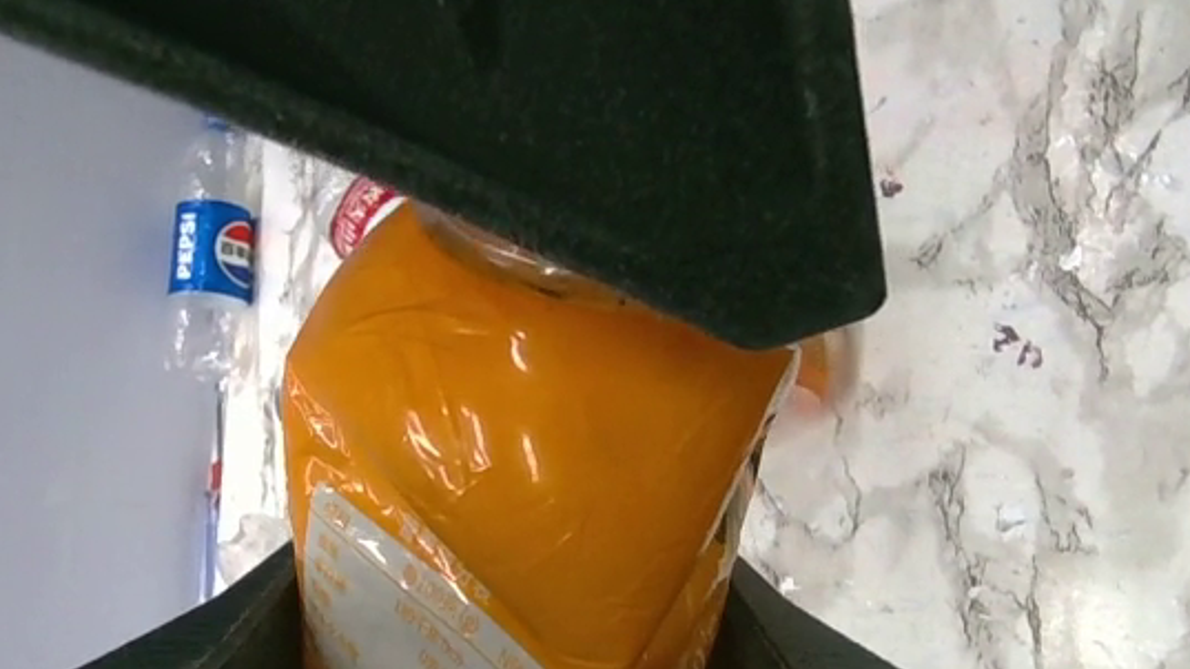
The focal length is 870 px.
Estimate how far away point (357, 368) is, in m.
0.093
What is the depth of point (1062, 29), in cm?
31.5
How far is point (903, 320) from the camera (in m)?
0.350
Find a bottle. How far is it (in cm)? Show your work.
Position in the image: (213, 240)
Edges: (175, 247), (254, 250)
Size in the image = √((254 - 175)² + (250 - 247)²) = 79 px
Physical size ≈ 6.0 cm
Distance from the camera = focal length · physical size / size in the image = 870 · 6.0 / 79 = 66.1 cm
